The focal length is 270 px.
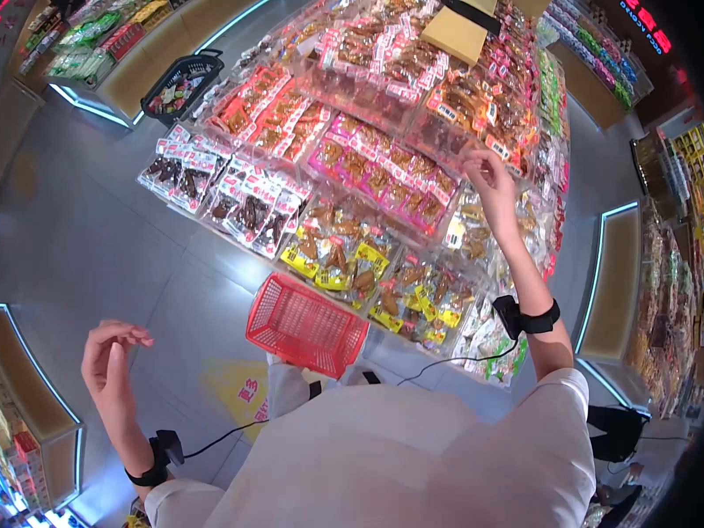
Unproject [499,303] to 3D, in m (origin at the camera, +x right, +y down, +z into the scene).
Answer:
(0.222, 0.058, 0.360)

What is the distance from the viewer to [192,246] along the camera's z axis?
129.8 cm

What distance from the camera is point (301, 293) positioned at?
139.4cm

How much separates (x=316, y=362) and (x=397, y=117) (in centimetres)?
103.3

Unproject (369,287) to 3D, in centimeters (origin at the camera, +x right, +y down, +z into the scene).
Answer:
(4.6, 6.1, 71.5)

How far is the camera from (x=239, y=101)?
23.03 inches

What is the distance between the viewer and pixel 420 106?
469 millimetres

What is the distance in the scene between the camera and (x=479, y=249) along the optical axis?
602mm

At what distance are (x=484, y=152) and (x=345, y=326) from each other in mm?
1184

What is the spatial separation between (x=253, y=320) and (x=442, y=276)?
79.9 cm

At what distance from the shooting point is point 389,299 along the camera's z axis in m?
0.69

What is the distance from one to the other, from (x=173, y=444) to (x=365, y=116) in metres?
0.71

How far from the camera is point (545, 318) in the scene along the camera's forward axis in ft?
0.95

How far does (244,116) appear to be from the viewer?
1.867ft

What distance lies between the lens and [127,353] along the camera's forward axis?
0.661 feet

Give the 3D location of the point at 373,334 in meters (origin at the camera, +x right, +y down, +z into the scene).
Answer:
(0.117, 0.373, 1.398)

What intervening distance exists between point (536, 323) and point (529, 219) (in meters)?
0.46
